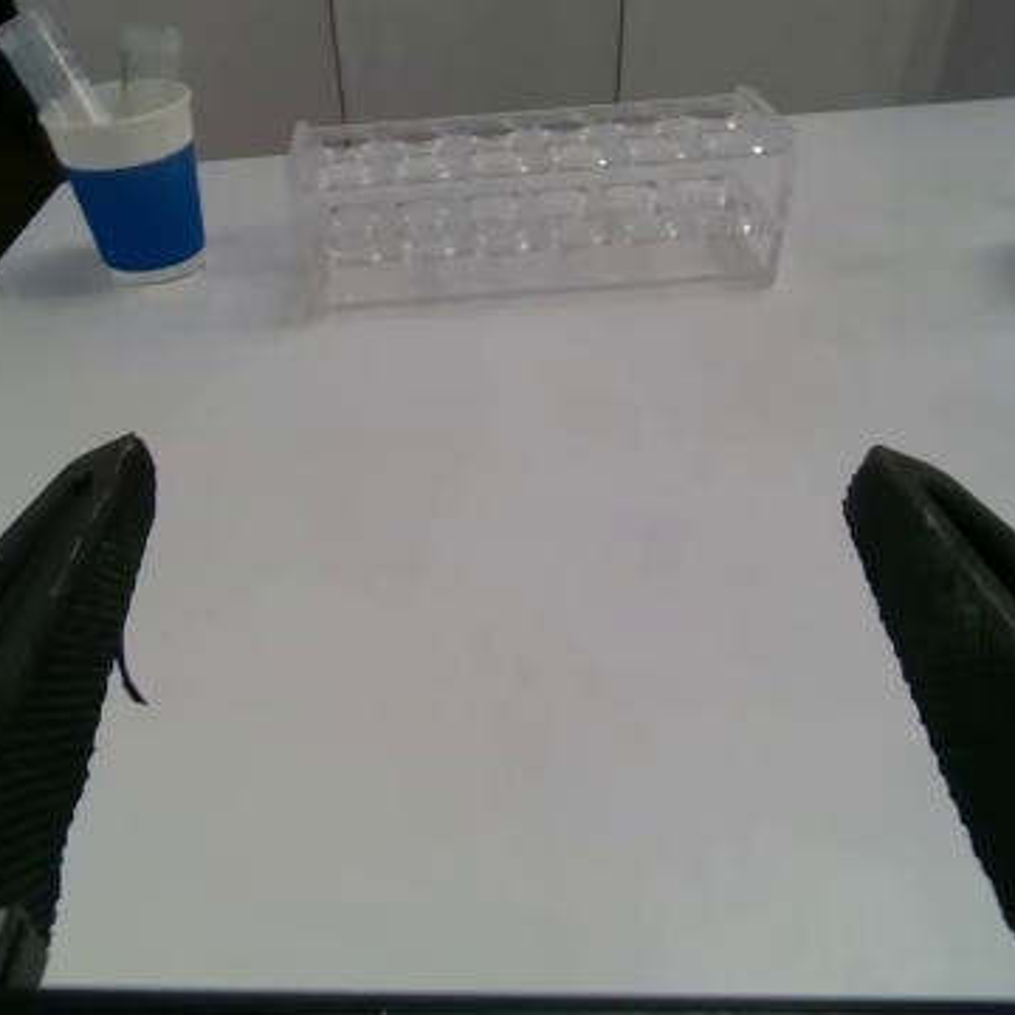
Input: Roughly how long would you say the cup at (128, 156) is in cm? Reply in plain English.
Output: close to 10.9 cm
Input: Measure the width of the cup at (128, 156) from the image. Measure in cm. Reply in plain English.
Output: Approximately 6.6 cm.
Input: From the camera, how far is the cup at (128, 156) in cm? Reply in plain English.
Output: Its depth is about 45.9 cm.
